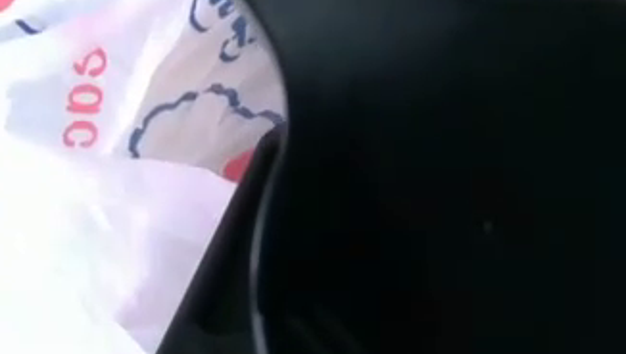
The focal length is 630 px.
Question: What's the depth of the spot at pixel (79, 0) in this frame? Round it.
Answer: Close to 24 centimetres.

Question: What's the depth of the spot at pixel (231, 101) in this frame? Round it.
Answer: Close to 23 centimetres.

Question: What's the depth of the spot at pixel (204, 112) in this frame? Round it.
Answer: Close to 22 centimetres.

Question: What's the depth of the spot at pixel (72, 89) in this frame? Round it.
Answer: Close to 25 centimetres.

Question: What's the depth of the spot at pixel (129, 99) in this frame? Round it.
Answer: Close to 26 centimetres.

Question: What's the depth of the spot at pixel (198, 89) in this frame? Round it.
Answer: Close to 22 centimetres.

